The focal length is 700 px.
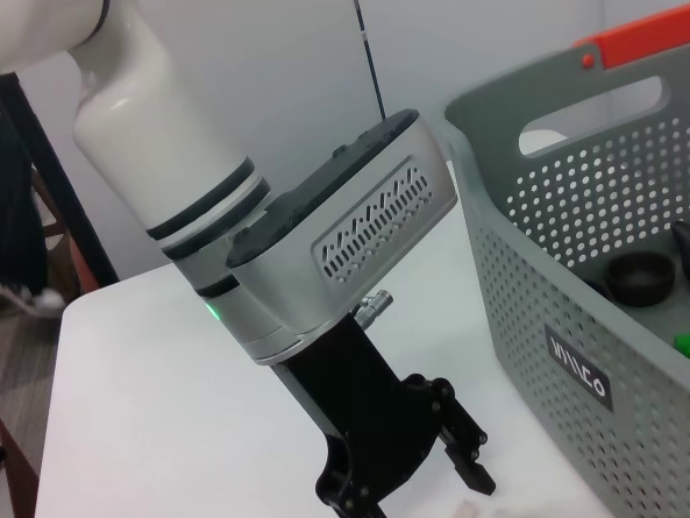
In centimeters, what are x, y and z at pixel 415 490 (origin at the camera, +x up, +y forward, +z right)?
(-14.4, 43.7, 4.4)

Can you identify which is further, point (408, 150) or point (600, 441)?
point (600, 441)

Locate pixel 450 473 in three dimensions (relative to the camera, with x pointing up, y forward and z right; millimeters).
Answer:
(-134, 441, 66)

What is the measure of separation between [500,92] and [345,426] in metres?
0.255

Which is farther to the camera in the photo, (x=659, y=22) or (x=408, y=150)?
(x=659, y=22)

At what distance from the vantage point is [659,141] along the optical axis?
504 millimetres

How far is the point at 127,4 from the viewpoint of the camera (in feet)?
0.935

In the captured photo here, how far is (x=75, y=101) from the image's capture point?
80.1 cm

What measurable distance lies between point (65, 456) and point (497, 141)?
15.96 inches

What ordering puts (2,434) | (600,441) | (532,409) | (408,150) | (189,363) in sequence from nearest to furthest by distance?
(408,150), (600,441), (532,409), (189,363), (2,434)

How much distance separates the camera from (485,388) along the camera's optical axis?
1.623 ft

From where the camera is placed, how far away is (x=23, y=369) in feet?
6.791

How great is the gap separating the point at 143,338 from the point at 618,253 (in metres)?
0.431

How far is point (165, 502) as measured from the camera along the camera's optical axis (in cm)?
48.8

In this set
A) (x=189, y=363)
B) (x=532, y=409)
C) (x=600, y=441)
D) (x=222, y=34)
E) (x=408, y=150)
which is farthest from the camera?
(x=222, y=34)

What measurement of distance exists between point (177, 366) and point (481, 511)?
314 mm

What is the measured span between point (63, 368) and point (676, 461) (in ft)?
1.815

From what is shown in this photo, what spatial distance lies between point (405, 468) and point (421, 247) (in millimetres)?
373

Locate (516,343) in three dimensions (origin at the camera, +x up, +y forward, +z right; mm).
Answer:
(-52, 432, 105)

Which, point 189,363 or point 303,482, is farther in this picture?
point 189,363

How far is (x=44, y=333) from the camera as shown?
7.270 ft

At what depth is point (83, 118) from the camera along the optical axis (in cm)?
28.1

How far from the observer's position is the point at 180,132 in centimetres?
28.4
